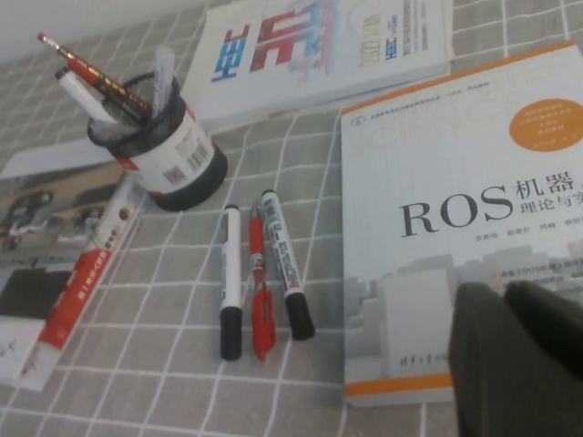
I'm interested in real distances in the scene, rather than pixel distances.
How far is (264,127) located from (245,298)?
19.8 cm

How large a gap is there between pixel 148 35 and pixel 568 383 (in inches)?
31.91

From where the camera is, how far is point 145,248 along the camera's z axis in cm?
50.7

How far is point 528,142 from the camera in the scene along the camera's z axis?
37.8 cm

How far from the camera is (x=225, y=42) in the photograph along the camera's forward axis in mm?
654

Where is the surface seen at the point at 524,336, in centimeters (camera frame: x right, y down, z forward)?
(3.8, 1.8, 8.9)

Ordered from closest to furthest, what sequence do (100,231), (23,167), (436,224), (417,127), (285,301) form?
1. (436,224)
2. (285,301)
3. (417,127)
4. (100,231)
5. (23,167)

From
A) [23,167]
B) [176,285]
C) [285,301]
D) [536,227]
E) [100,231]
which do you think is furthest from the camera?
[23,167]

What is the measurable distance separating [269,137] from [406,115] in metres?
0.145

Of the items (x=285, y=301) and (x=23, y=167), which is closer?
(x=285, y=301)

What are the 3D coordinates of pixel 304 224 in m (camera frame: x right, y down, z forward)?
(0.017, 0.000, 0.445)

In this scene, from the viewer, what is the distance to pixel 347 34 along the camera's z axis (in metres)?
0.559

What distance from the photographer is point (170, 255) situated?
19.17 inches

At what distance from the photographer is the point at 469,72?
17.43 inches

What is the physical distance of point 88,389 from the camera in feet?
1.414

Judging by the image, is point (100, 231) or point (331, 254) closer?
point (331, 254)

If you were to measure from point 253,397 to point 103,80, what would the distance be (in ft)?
1.002

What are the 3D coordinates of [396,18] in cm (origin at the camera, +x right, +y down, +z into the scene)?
(10.9, -20.1, 53.9)

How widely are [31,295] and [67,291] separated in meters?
0.039

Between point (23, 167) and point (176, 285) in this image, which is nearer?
point (176, 285)

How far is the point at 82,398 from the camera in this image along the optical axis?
1.403 feet

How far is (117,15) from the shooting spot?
0.840 meters

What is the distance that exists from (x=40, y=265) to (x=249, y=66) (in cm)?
29.6
